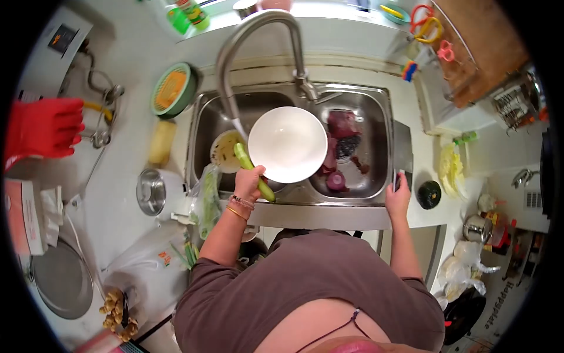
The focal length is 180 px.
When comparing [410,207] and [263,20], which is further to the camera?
[410,207]

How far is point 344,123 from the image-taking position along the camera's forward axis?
2.051 ft

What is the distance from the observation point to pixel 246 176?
1.425 ft

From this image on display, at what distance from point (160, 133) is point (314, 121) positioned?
57.4cm

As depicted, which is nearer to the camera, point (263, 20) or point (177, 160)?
point (263, 20)

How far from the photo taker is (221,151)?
742mm

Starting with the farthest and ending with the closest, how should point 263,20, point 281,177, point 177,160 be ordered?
point 177,160
point 281,177
point 263,20

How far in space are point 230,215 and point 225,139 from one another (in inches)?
17.65

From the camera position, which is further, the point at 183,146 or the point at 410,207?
the point at 183,146

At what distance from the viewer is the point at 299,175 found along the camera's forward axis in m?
0.46

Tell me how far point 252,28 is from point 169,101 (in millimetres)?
548

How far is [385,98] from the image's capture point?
53.8cm

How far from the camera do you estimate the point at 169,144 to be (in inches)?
24.74

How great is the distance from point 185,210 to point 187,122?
1.157 ft

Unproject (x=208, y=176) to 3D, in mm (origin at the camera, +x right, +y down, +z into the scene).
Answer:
(-253, 13, 621)

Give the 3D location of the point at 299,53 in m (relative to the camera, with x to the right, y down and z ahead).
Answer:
(0.051, -0.295, 0.372)

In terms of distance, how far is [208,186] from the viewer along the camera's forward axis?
23.28 inches

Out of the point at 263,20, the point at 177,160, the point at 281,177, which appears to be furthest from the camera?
the point at 177,160

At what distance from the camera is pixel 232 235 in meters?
0.39

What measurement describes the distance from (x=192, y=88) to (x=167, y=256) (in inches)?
25.86

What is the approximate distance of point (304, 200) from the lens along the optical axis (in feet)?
1.87

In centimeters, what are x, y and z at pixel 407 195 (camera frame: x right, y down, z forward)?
(34.9, 6.0, 39.5)

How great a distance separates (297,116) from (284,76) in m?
0.27
